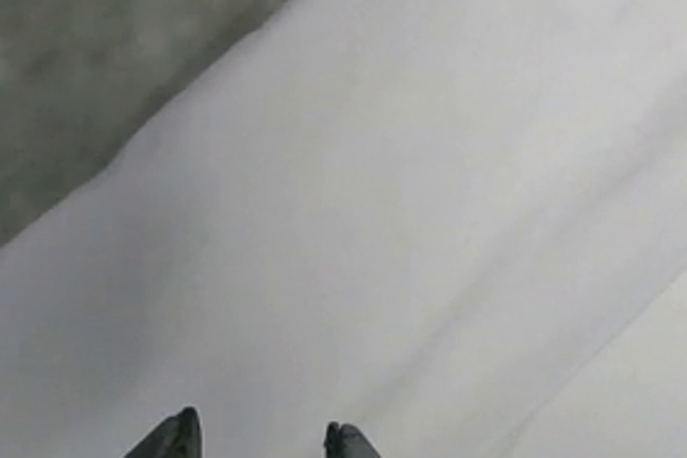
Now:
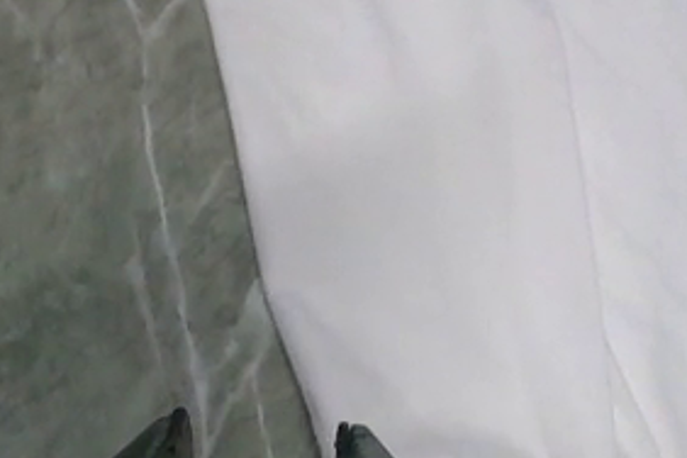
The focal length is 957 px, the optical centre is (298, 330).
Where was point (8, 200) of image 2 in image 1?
[93, 77]
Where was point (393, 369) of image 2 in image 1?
[586, 249]
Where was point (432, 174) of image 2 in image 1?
out of view
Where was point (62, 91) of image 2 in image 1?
out of view
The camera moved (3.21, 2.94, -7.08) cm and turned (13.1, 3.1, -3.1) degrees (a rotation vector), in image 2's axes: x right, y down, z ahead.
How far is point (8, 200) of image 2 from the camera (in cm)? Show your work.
Same point in image 1: (93, 77)
Lens distortion: small
With the camera's turn undone = (93, 77) rotated by (-13.1, -3.1, 3.1) degrees = (54, 288)
Disparity in y = 288 − 200 = 88 px
Pixels from centre = 288 − 330 = -42 px
Depth = (focal length × move down − pixels from centre × move ahead) ÷ disparity = (957 × 2.94 − (-42) × (-7.08)) ÷ 88 = (2813.58 − 297.36) ÷ 88 = 2516.22 ÷ 88 = 28.6 cm
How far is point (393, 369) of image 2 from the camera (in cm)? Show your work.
Same point in image 1: (586, 249)
Lens distortion: small
With the camera's turn undone = (586, 249) rotated by (-13.1, -3.1, 3.1) degrees = (530, 483)
Disparity in x = 530 − 393 = 137 px
Pixels from centre = 530 − 298 = 232 px
Depth = (focal length × move right − pixels from centre × move ahead) ÷ disparity = (957 × 3.21 − 232 × (-7.08)) ÷ 137 = (3071.97 − (-1642.56)) ÷ 137 = 4714.53 ÷ 137 = 34.4 cm
